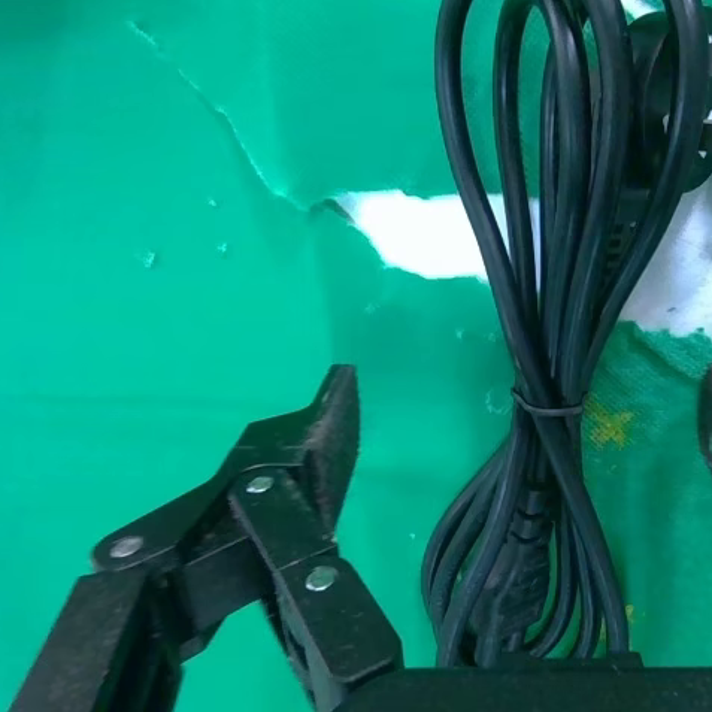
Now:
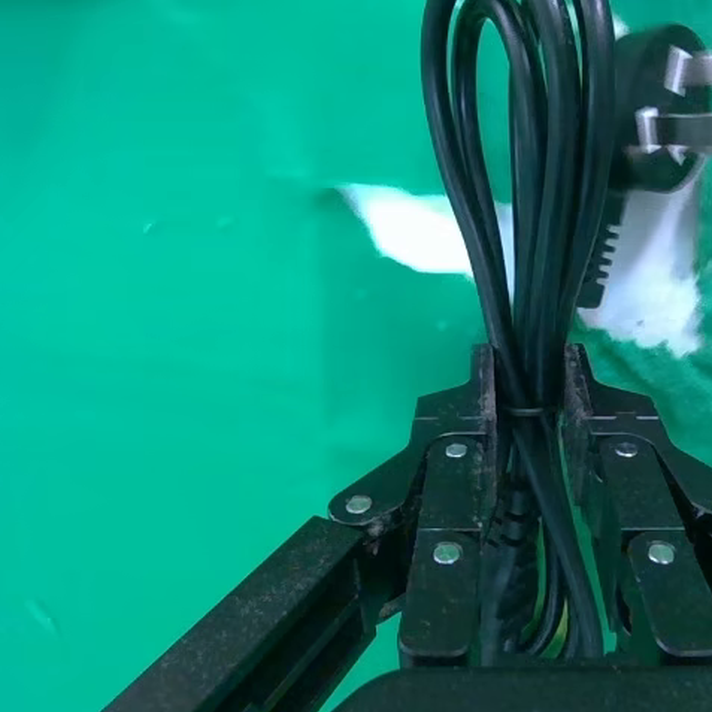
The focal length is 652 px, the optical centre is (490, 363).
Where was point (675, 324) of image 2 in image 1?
[710, 308]
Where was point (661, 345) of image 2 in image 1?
[698, 332]
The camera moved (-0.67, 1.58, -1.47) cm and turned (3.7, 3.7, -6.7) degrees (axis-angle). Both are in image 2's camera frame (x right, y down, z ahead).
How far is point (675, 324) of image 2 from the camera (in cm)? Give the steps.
Match in image 1: (710, 308)
Lens distortion: small
Without the rotation = (710, 308) rotated by (-3.7, -3.7, 6.7) degrees = (666, 374)
Parallax in y = 374 - 324 = 50 px
Pixels from centre = 374 - 363 = 11 px
Depth = (focal length · move down - pixels from centre · move ahead) / parallax = (652 · 1.58 - 11 · (-1.47)) / 50 = (1030.16 - (-16.17)) / 50 = 1046.33 / 50 = 20.9 cm
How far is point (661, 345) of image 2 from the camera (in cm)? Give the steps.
Match in image 1: (698, 332)
Lens distortion: small
Without the rotation = (698, 332) rotated by (-3.7, -3.7, 6.7) degrees = (652, 396)
Parallax in y = 396 - 345 = 51 px
Pixels from centre = 396 - 363 = 33 px
Depth = (focal length · move down - pixels from centre · move ahead) / parallax = (652 · 1.58 - 33 · (-1.47)) / 51 = (1030.16 - (-48.51)) / 51 = 1078.67 / 51 = 21.2 cm
